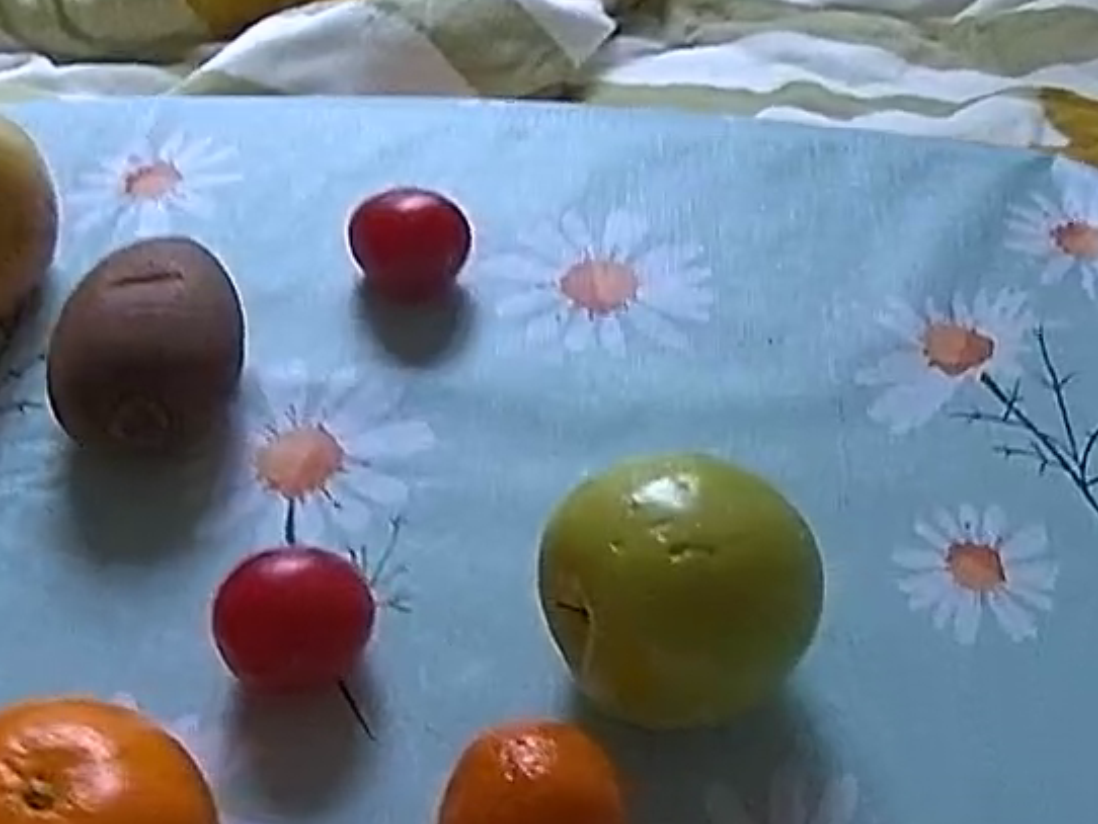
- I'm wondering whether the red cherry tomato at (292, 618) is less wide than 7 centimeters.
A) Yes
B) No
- A) Yes
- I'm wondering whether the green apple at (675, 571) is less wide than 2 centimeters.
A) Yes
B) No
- B) No
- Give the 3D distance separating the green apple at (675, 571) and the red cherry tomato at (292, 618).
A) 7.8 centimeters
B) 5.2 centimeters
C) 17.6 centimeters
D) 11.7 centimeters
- A) 7.8 centimeters
